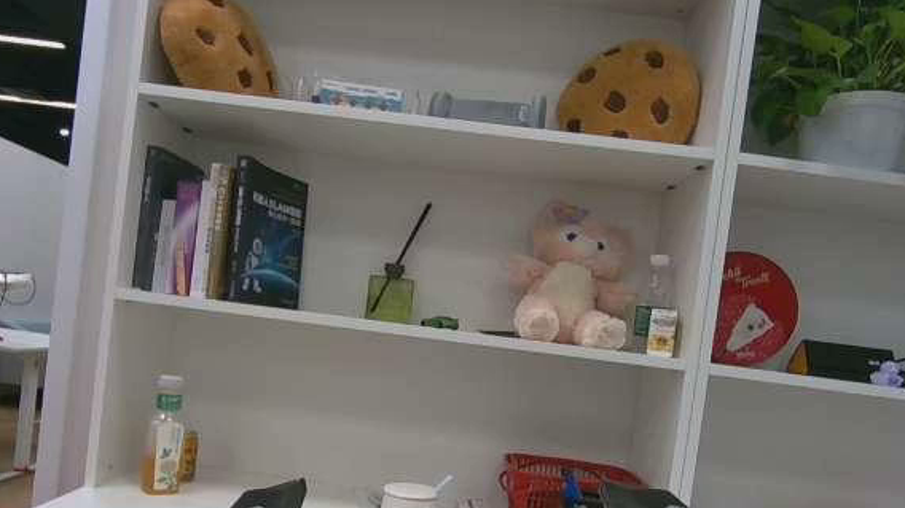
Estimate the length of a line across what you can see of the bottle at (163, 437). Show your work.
Physical size ≈ 20.4 cm
Edge pixels: (158, 495), (169, 376)
Size in pixels = √((169 − 158)² + (495 − 376)²) = 120 px
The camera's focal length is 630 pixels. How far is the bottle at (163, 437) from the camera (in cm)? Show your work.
Distance = focal length × physical size ÷ size in pixels = 630 × 20.4 ÷ 120 = 107.1 cm
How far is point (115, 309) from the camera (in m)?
1.046
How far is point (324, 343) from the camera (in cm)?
126.6
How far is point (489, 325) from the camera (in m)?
1.252
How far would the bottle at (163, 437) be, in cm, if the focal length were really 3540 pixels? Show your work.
Distance = focal length × physical size ÷ size in pixels = 3540 × 20.4 ÷ 120 = 601.8 cm
